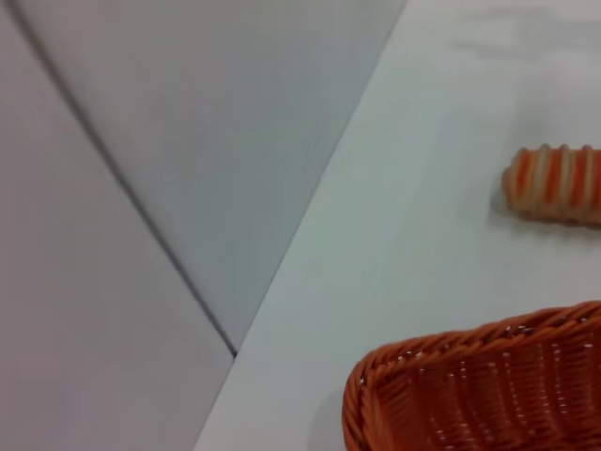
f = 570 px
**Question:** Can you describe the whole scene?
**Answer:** A reddish-brown woven basket sits at the bottom right of a white surface, partly cut off by the edge of the picture. Above it, at the right edge, is a ridged object with orange and tan stripes. The left side is filled by plain, pale grey panels with a dark seam between them.

**Question:** In this image, which is closer: the basket at (x=488, y=396) or the spot at pixel (x=540, y=235)?
**Answer:** The basket at (x=488, y=396).

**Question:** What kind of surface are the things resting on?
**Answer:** They are resting on a plain, smooth white surface.

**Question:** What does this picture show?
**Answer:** It shows part of a reddish-brown woven basket and a ridged, orange-and-tan striped object on a white surface.

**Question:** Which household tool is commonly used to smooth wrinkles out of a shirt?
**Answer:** A clothes iron

